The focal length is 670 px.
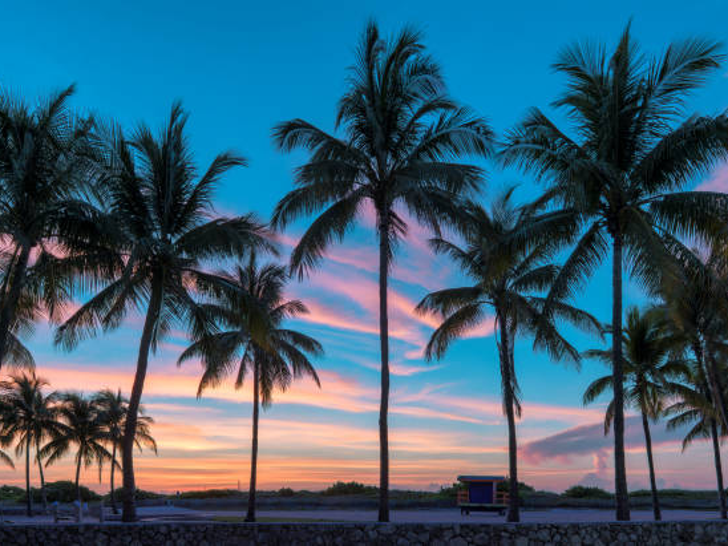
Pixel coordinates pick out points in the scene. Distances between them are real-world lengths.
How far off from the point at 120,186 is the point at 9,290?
3.78m

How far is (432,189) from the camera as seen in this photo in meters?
17.9

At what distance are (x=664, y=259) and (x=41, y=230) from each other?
1494 cm

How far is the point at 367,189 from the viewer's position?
18049 mm

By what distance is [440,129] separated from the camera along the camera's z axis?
1793 cm

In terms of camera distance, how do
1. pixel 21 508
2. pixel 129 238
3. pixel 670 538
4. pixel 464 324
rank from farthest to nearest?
1. pixel 21 508
2. pixel 464 324
3. pixel 129 238
4. pixel 670 538

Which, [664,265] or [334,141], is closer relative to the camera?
[664,265]

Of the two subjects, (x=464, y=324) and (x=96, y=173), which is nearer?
(x=96, y=173)

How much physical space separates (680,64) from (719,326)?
14430 mm

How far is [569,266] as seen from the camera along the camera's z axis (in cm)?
1809

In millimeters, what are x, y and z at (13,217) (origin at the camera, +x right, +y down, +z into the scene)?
(-8672, -1383, 16461)

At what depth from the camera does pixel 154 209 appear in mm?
18147

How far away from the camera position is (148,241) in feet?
53.4

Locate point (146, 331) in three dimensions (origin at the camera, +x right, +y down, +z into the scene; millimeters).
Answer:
(-5712, 1536, 17506)

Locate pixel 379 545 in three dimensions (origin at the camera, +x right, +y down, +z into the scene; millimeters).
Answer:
(293, 5245, 12871)

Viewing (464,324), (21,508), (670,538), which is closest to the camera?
(670,538)

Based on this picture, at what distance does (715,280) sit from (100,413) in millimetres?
42223

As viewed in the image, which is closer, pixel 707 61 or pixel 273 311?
pixel 707 61

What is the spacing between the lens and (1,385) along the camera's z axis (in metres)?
38.8

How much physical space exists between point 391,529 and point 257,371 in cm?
1455

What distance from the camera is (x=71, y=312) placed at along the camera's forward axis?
65.8ft

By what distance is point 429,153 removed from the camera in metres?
18.2

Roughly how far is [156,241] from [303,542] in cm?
809
